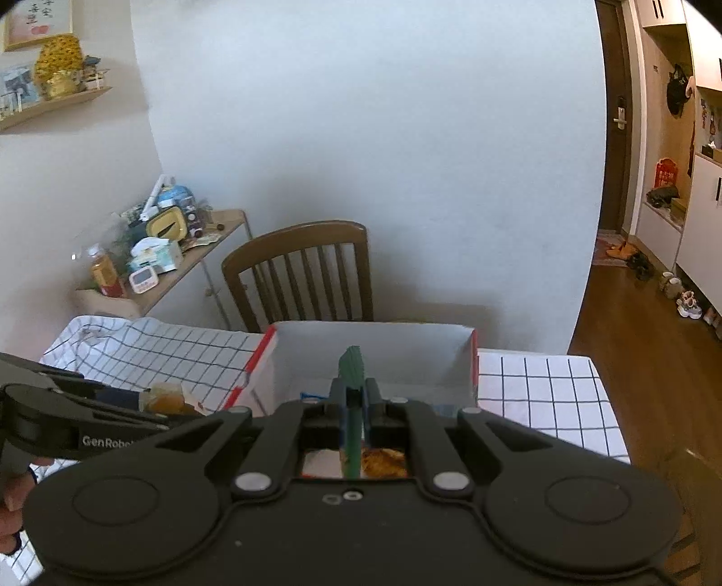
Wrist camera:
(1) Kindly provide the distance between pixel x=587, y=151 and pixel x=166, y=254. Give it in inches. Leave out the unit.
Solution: 52.9
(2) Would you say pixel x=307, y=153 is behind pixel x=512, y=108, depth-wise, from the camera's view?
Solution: Yes
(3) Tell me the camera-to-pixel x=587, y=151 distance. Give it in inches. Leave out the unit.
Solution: 31.3
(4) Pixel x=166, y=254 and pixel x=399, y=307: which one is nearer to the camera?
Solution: pixel x=166, y=254
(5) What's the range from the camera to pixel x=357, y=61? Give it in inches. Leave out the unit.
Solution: 32.0
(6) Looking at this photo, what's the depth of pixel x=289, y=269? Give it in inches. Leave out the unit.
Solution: 42.6
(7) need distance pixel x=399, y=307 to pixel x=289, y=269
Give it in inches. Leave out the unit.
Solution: 18.9
